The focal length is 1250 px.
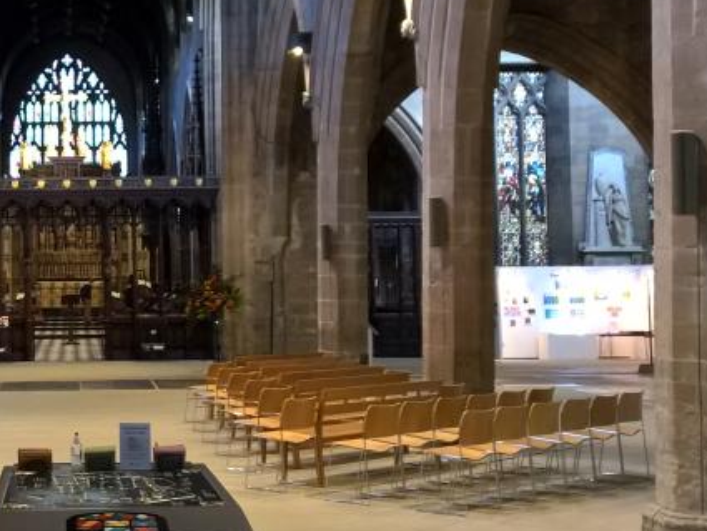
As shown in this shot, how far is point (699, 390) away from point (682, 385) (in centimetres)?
11

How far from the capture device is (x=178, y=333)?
24.3 metres

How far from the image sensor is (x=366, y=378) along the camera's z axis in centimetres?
1272

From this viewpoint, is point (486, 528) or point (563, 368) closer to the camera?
point (486, 528)

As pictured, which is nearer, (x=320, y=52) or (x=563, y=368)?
(x=320, y=52)

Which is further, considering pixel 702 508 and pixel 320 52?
pixel 320 52

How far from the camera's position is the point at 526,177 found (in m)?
29.4

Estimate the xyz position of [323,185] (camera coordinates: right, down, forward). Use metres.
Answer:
(-0.44, -1.13, 17.95)

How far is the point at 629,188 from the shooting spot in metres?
28.1

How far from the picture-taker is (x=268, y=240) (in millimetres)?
22823

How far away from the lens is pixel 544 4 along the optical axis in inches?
849

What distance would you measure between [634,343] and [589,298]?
7.38 ft

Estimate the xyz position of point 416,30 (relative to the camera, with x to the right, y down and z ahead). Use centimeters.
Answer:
(64, -248, 1351)

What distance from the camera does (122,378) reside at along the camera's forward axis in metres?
19.6

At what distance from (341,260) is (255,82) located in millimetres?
7294

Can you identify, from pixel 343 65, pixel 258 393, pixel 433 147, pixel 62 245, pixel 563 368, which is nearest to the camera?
pixel 258 393

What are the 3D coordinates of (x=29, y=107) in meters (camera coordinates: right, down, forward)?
(-13.11, -6.45, 49.46)

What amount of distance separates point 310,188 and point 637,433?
10730mm

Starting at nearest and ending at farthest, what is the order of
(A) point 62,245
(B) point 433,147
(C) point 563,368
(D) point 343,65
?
(B) point 433,147
(D) point 343,65
(C) point 563,368
(A) point 62,245

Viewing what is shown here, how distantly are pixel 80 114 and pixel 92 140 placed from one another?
171 centimetres

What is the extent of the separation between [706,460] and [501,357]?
1665 cm

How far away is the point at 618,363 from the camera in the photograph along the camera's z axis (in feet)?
79.0

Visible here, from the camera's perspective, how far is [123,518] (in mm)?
4179
